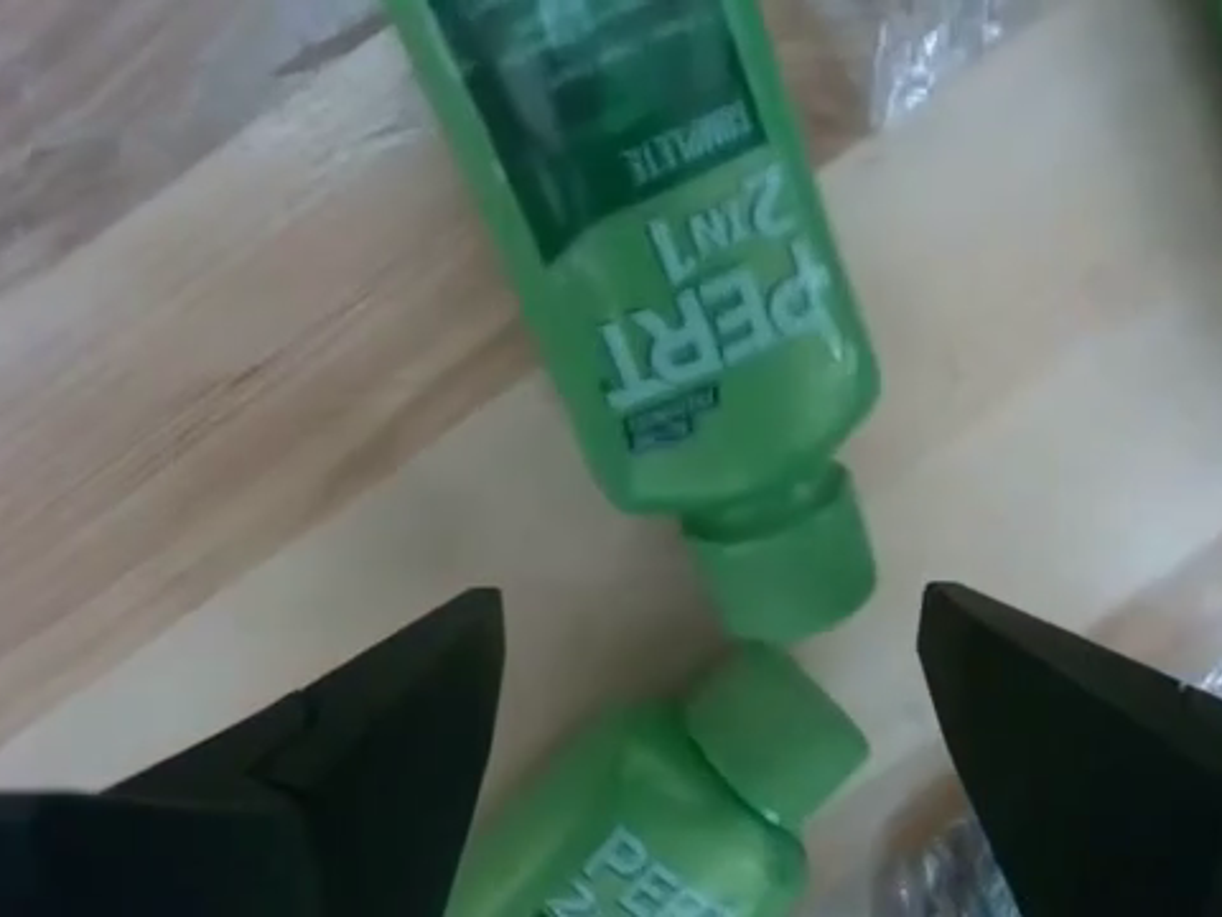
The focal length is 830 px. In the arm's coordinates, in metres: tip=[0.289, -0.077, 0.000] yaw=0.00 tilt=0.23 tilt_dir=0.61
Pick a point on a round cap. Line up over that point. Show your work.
Round cap: pixel (780, 739)
Spot straight below the gripper: (723, 611)
Offset right in the image ~ 0.006 m
Offset up in the image ~ -0.016 m
Image right, in the arm's axes = (cos(yaw), sin(yaw)) = (cos(0.00), sin(0.00)) = (1.000, 0.000)
Image up, in the arm's axes = (-sin(yaw), cos(yaw)) = (0.000, 1.000)
Move = offset right * image right + offset up * image up = 0.006 * (1.000, 0.000) + (-0.016) * (0.000, 1.000) = (0.006, -0.016) m
New position = tip + move = (0.289, -0.077) + (0.006, -0.016) = (0.295, -0.093) m
Distance to move = sqrt(0.006**2 + (-0.016)**2) = 0.017 m
Lined up already (within 0.02 m)? 0.017 < 0.02, so yes
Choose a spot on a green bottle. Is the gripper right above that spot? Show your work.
Green bottle: pixel (609, 103)
Spot straight below the gripper: (723, 611)
Offset right in the image ~ -0.016 m
Offset up in the image ~ 0.059 m
Image right, in the arm's axes = (cos(yaw), sin(yaw)) = (cos(0.00), sin(0.00)) = (1.000, 0.000)
Image up, in the arm's axes = (-sin(yaw), cos(yaw)) = (0.000, 1.000)
Move = offset right * image right + offset up * image up = -0.016 * (1.000, 0.000) + 0.059 * (0.000, 1.000) = (-0.016, 0.059) m
New position = tip + move = (0.289, -0.077) + (-0.016, 0.059) = (0.273, -0.018) m
Distance to move = sqrt((-0.016)**2 + 0.059**2) = 0.061 m
Lined up (within 0.02 m)? 0.061 >= 0.02, so no
